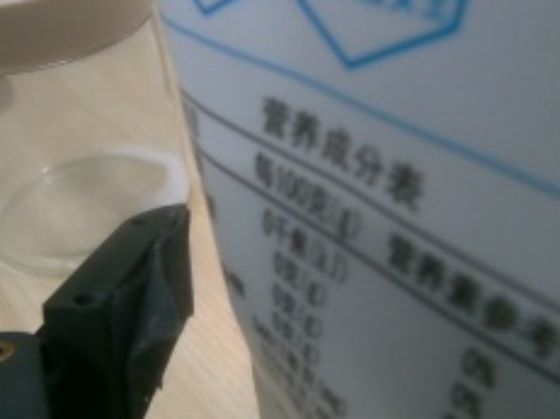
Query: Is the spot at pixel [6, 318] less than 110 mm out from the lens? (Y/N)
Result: N
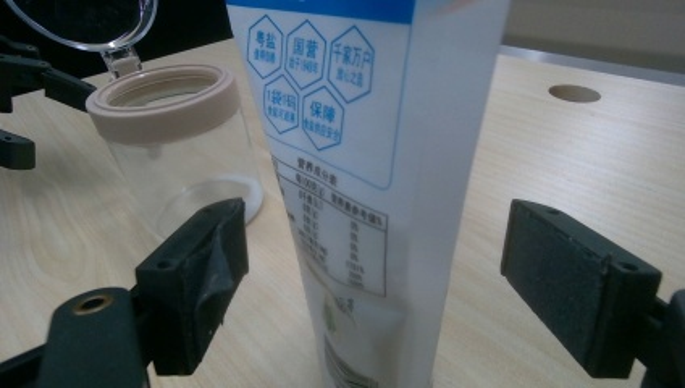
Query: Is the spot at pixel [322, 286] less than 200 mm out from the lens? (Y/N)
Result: Y
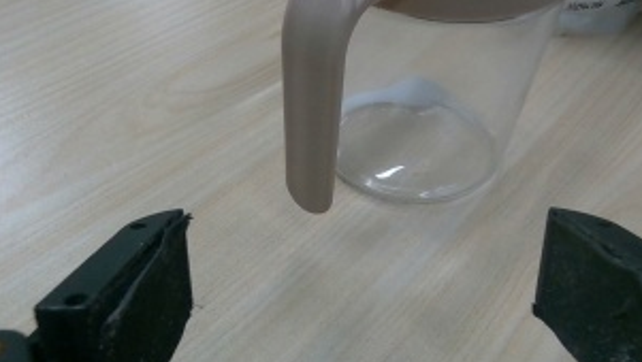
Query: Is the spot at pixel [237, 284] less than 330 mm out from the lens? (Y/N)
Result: Y
